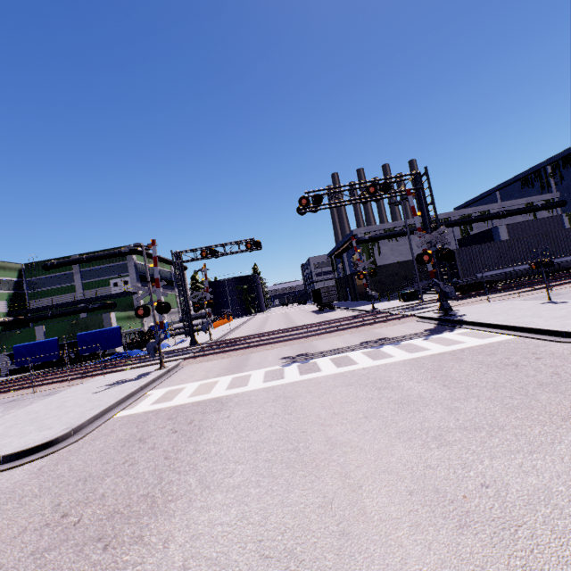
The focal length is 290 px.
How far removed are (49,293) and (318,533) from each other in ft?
173

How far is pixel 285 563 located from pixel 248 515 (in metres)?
0.99

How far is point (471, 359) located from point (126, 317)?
40046 millimetres

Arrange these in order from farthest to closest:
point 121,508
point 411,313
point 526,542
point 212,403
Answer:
point 411,313 → point 212,403 → point 121,508 → point 526,542

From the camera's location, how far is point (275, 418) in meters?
7.11

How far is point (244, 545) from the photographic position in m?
3.50

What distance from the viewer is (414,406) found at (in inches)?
251

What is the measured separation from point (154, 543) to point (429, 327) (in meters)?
14.6

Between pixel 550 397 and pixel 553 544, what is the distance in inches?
151

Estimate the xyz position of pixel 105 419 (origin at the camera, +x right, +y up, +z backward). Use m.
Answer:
(-5.93, -4.43, -9.42)

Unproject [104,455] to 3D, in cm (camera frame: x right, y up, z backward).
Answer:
(-433, -407, -684)

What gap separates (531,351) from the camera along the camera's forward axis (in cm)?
845

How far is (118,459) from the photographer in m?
6.47

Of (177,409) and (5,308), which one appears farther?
(5,308)

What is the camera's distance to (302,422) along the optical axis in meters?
6.61

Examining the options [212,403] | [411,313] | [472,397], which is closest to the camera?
[472,397]

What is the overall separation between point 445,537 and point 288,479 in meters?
2.30

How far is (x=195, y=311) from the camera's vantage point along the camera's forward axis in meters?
27.1

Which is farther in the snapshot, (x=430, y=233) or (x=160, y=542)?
(x=430, y=233)

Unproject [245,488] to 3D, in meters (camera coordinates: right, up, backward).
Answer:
(-0.64, -3.27, -4.60)

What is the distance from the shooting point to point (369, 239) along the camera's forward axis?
131 ft

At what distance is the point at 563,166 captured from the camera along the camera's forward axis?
134 ft

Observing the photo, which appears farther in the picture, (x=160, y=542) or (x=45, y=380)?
(x=45, y=380)
